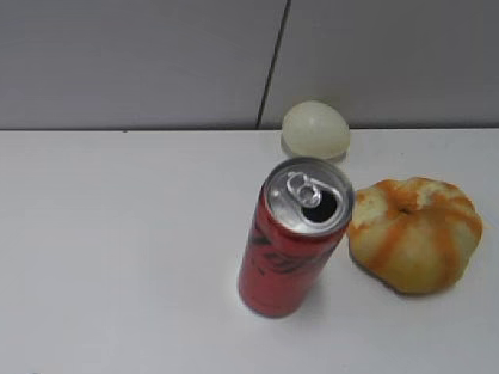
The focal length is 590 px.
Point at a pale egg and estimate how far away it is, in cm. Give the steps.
Pixel: (314, 130)
Opposite edges: (282, 129), (347, 129)
Size in pixels = 347 - 282 = 65 px
Real size ≈ 5.5 cm
Depth = focal length * real size / size in pixels = 590 * 5.5 / 65 = 49.9 cm
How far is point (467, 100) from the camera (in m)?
0.517
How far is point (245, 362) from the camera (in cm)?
44.5
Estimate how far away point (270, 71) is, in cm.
48.7
